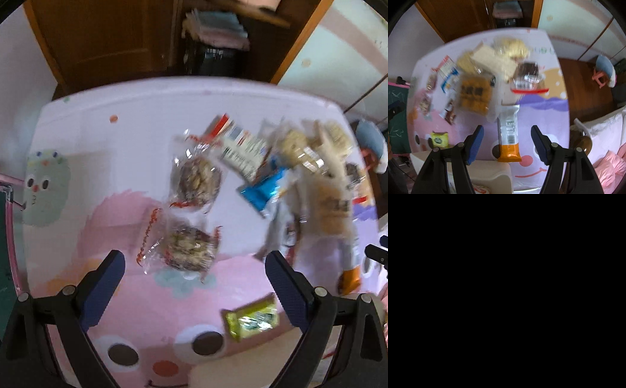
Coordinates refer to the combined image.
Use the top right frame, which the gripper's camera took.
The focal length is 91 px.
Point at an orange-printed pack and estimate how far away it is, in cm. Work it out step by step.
Pixel: (474, 95)
Endpoints: (472, 111), (478, 76)
Size in pixels = √((478 − 472)² + (111 − 76)²) = 36 px
Physical size ≈ 7.1 cm
Depth = focal length × physical size / size in pixels = 91 × 7.1 / 36 = 17.9 cm
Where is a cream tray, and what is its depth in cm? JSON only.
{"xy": [490, 171], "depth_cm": 12.1}
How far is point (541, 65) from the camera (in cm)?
21.5
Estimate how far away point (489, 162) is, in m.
0.169
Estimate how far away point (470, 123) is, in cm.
20.4
